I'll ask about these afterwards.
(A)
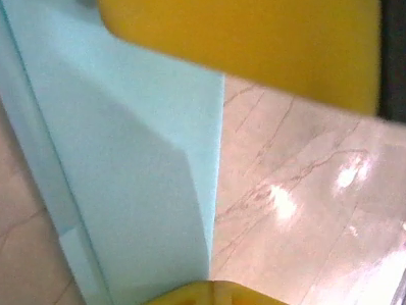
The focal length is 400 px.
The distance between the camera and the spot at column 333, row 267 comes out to 0.151 m.
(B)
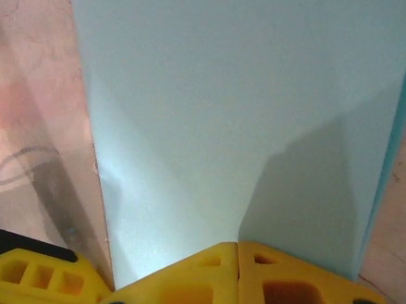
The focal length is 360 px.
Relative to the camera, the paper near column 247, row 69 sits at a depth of 0.075 m.
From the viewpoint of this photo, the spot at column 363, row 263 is 0.069 m away.
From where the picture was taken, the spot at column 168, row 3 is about 0.087 m away.
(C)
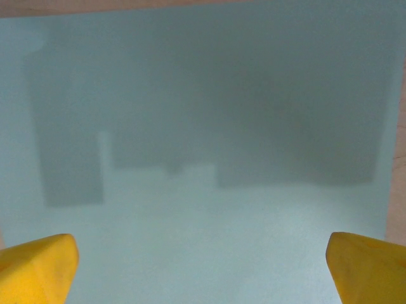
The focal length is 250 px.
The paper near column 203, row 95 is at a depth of 0.108 m.
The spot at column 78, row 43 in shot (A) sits 0.062 m from the camera.
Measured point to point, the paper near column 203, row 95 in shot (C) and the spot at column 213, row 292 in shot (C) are 0.104 m apart.
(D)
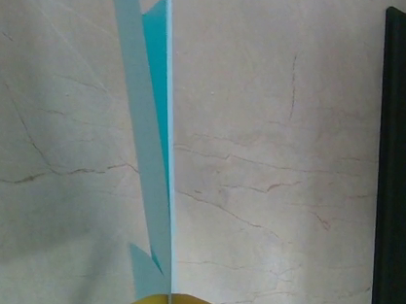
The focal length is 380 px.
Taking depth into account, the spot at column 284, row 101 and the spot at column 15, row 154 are 0.162 m apart.
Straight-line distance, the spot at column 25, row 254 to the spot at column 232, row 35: 0.162 m.
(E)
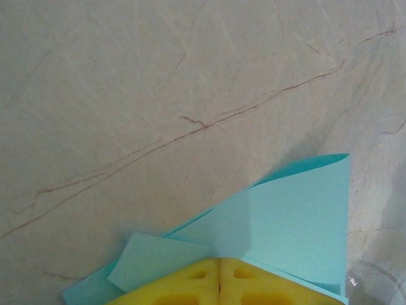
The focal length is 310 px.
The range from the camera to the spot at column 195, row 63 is 0.070 m.
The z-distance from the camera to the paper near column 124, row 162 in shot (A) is 0.072 m.
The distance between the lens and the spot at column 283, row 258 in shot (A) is 0.122 m.
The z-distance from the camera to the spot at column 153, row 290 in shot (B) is 0.071 m.
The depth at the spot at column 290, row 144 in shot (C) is 0.116 m.
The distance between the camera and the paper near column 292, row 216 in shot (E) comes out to 0.103 m.
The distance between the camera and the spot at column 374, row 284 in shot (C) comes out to 0.070 m.
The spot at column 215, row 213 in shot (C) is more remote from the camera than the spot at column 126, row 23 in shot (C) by 0.023 m.
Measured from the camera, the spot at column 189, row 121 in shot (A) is 0.082 m away.
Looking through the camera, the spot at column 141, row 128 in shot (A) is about 0.074 m away.
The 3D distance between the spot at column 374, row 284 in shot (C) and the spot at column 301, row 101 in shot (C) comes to 0.073 m.
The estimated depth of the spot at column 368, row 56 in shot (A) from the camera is 0.034 m.
